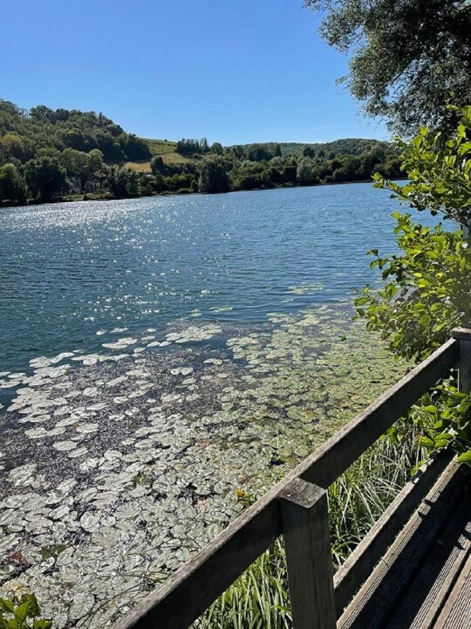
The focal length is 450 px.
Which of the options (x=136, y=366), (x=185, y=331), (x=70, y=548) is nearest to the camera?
(x=70, y=548)

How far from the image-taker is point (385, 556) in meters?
2.62

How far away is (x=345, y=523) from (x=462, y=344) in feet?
7.43

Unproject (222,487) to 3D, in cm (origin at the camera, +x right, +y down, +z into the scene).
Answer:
(-17, 233, 602)

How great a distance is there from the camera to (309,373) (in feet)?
31.6

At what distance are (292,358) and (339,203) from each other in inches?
2493

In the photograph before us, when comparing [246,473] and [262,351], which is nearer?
[246,473]

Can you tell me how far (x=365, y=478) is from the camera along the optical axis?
498 centimetres

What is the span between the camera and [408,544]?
2684 millimetres

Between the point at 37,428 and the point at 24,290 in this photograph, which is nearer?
the point at 37,428

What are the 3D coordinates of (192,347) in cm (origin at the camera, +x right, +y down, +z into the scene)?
(-114, 89, 1195)

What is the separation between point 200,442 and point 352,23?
10.8m

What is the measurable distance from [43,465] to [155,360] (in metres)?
4.50

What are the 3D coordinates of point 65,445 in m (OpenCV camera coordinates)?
(-2.81, 2.17, 7.38)

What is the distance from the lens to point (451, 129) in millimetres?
11383

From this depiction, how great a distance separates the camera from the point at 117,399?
353 inches

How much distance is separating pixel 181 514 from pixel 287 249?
25029mm

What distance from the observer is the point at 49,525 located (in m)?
5.53

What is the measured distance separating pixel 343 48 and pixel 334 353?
8.13 meters

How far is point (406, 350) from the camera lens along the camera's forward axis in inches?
188

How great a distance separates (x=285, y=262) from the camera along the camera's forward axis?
24578mm

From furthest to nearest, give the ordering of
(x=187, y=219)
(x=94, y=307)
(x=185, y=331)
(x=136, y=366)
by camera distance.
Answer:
(x=187, y=219) > (x=94, y=307) > (x=185, y=331) > (x=136, y=366)
